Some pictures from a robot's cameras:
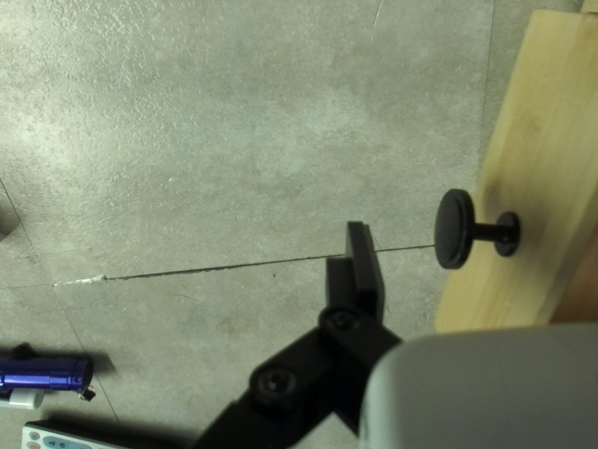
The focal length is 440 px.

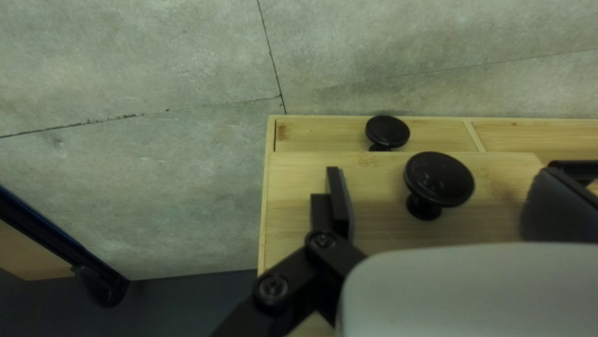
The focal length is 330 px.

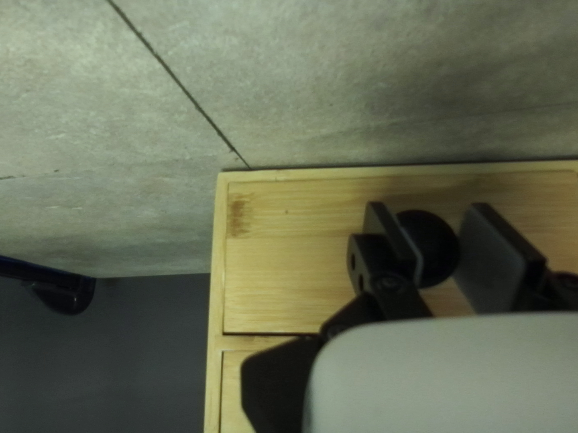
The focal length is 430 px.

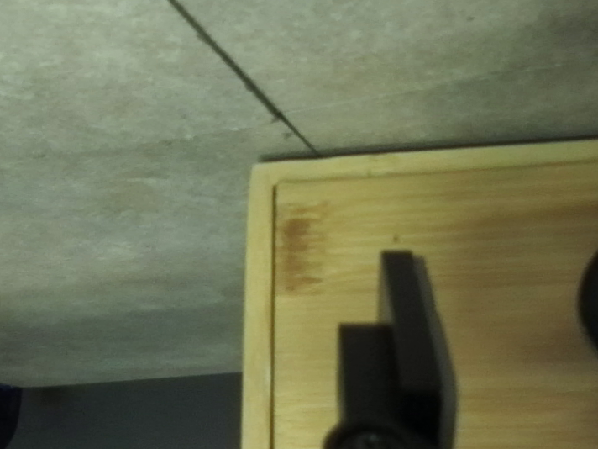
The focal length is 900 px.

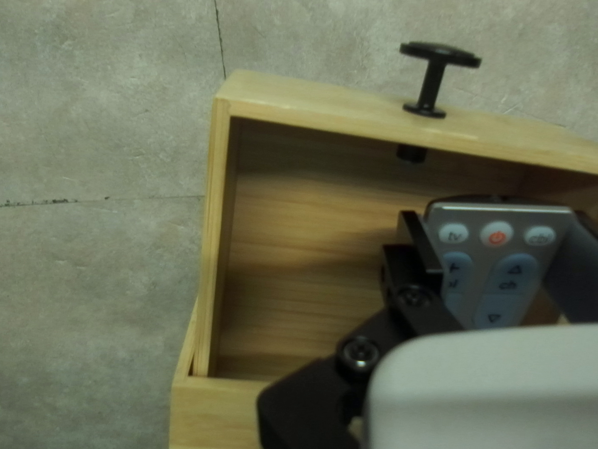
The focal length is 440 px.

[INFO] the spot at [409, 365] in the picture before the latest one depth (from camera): 11.6 cm
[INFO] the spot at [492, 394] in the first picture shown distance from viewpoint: 6.9 cm
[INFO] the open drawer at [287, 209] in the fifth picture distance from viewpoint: 22.5 cm
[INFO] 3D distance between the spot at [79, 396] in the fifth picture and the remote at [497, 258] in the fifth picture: 40.1 cm
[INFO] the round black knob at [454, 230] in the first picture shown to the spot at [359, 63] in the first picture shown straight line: 13.1 cm
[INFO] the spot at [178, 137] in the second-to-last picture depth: 20.7 cm
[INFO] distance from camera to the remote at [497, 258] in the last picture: 15.9 cm
